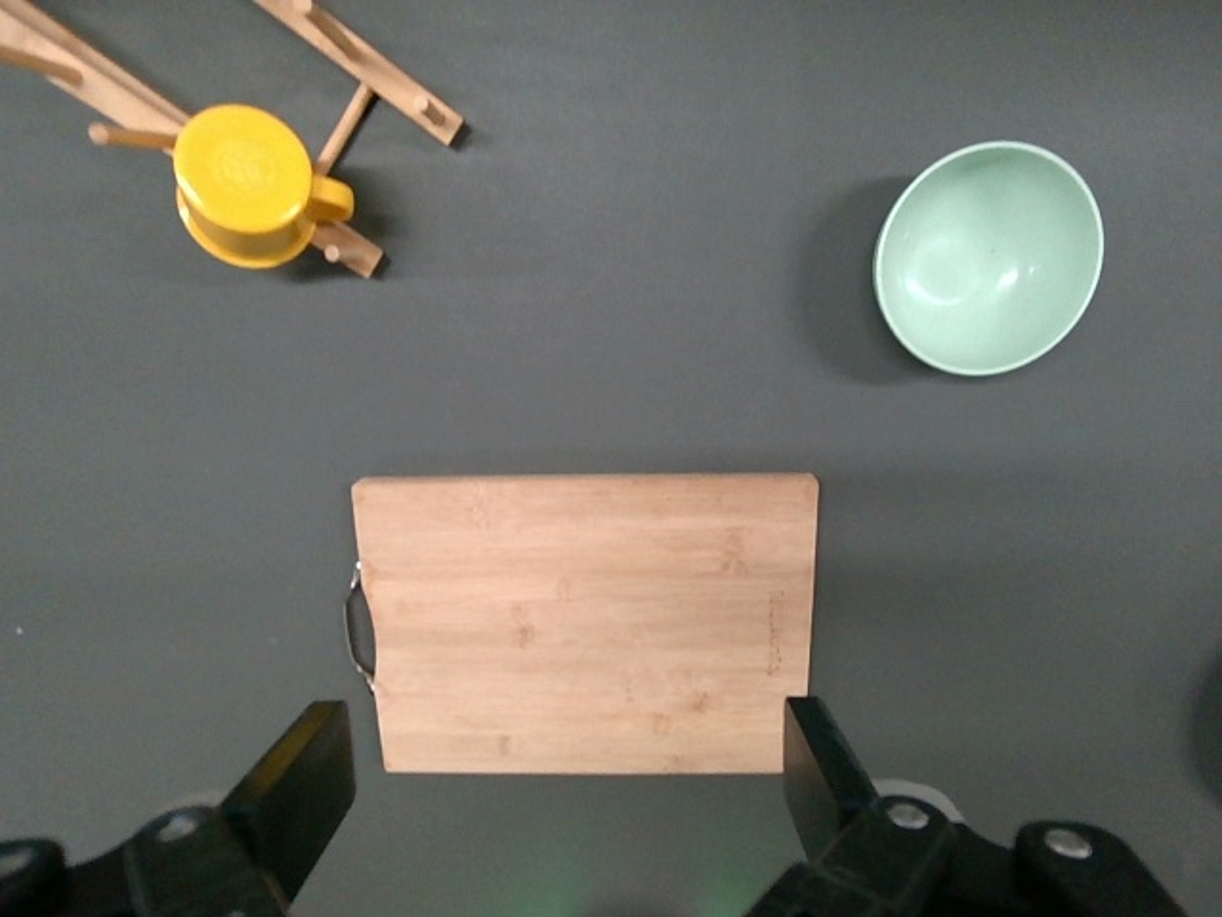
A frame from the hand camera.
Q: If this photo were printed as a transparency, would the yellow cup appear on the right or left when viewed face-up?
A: left
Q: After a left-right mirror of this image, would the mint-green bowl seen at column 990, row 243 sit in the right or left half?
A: left
